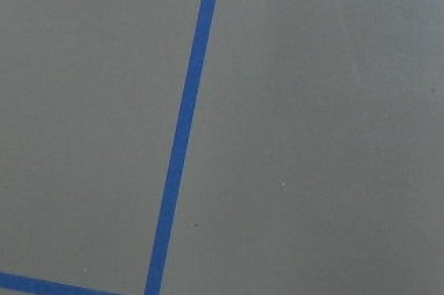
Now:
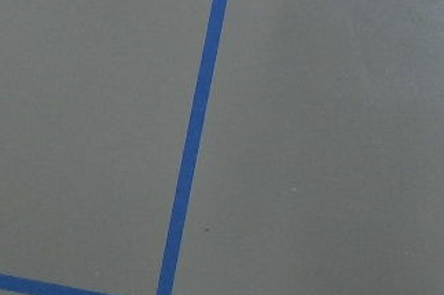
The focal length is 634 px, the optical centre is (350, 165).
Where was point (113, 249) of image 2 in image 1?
[101, 244]
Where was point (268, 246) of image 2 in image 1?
[258, 242]
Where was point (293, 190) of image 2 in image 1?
[283, 185]
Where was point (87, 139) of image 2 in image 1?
[74, 133]
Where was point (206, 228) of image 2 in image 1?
[196, 224]
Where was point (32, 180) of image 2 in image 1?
[19, 175]
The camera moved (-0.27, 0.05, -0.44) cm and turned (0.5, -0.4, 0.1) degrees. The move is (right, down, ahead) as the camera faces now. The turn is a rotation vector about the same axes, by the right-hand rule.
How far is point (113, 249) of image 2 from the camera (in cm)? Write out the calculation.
Match in image 1: (101, 244)
Lens distortion: small
With the camera's turn undone = (101, 244) rotated by (-0.5, 0.4, -0.1) degrees = (106, 250)
Shift in x = 106 − 113 = -7 px, too small to triangulate
Depth ≈ 42.0 cm
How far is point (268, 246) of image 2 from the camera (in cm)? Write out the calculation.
Match in image 1: (258, 242)
Lens distortion: small
With the camera's turn undone = (258, 242) rotated by (-0.5, 0.4, -0.1) degrees = (263, 248)
Shift in x = 263 − 268 = -5 px, too small to triangulate
Depth ≈ 41.2 cm
